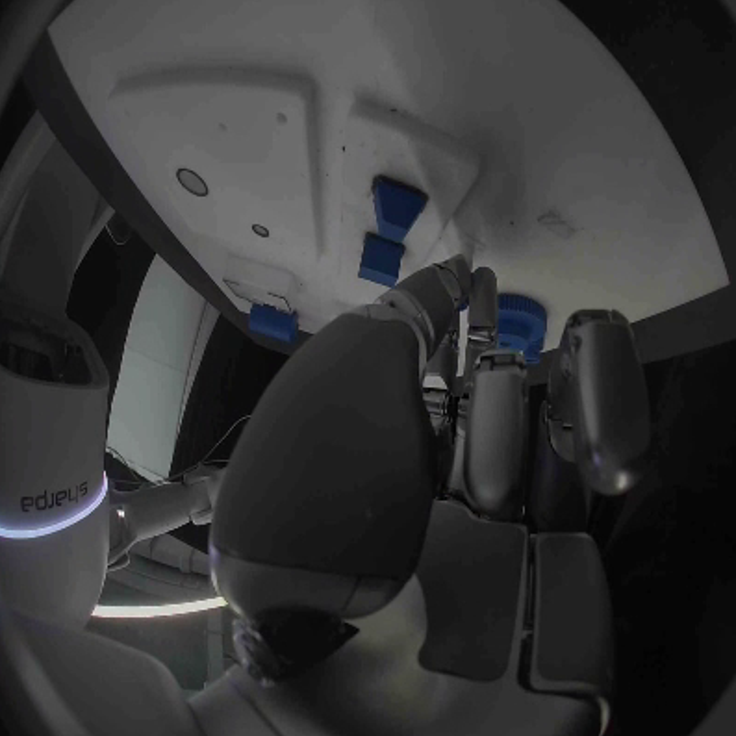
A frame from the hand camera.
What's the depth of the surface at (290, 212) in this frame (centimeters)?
12.0

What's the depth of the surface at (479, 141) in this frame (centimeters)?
6.1

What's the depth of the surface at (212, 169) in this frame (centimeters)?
9.8

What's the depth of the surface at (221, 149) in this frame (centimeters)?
8.6

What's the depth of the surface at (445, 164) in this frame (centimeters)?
7.1

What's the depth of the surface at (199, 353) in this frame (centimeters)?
157.5

